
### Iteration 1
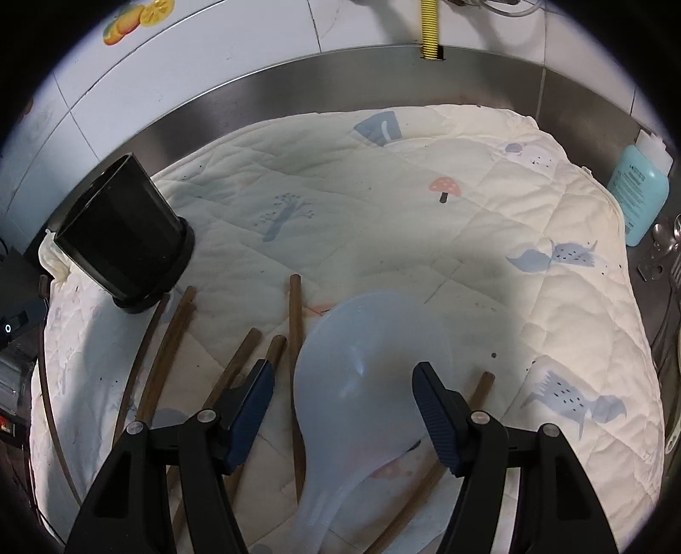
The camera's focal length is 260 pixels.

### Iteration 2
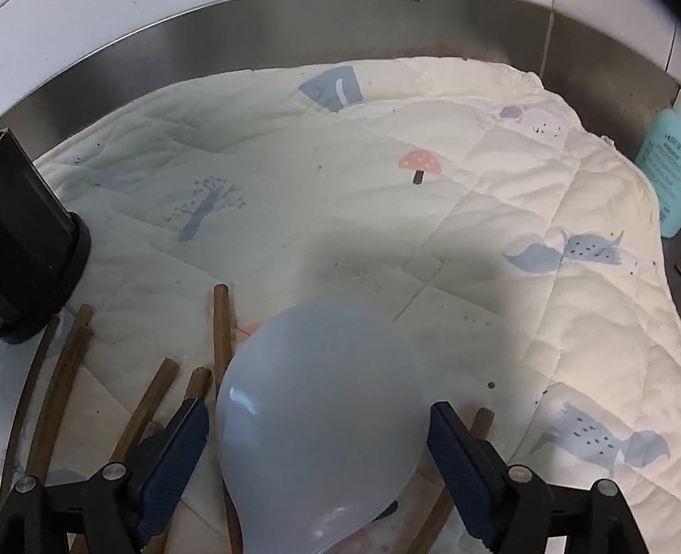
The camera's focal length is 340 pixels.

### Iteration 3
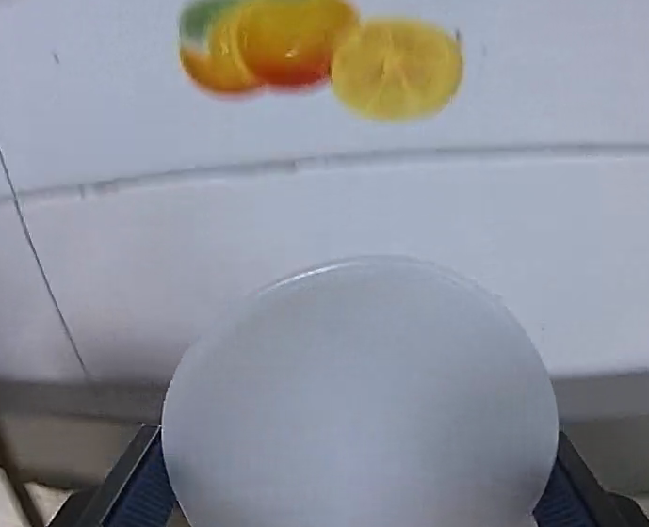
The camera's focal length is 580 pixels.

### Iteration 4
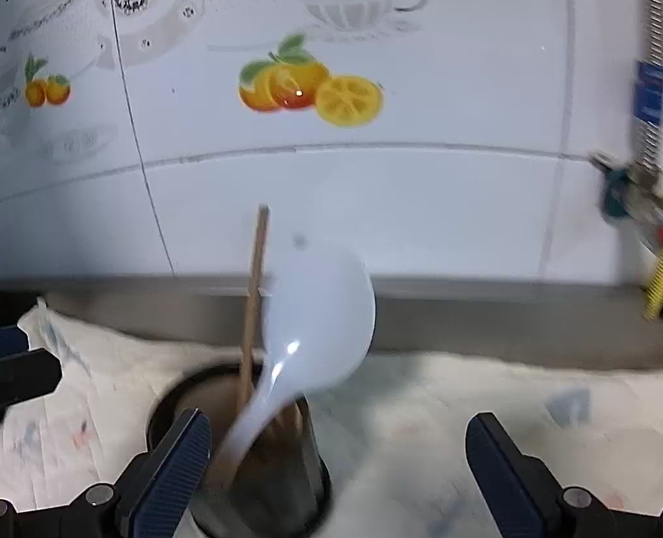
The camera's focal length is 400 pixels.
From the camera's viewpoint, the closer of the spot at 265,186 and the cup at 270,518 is the cup at 270,518.
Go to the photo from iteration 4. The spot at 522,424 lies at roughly 11.5 inches from the camera.
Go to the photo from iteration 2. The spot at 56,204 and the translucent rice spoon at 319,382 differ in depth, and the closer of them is the translucent rice spoon at 319,382.
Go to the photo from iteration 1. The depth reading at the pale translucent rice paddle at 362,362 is 5.0 inches.
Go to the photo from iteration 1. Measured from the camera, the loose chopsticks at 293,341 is 5.7 inches away.
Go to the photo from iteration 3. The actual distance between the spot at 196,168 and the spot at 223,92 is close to 1.3 inches.
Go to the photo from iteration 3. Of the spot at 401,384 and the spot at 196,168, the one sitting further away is the spot at 196,168.
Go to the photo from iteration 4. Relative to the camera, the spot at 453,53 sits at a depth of 8.8 inches.
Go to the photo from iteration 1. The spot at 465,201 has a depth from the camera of 7.1 inches.
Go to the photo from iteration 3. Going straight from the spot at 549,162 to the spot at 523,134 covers 0.6 inches.
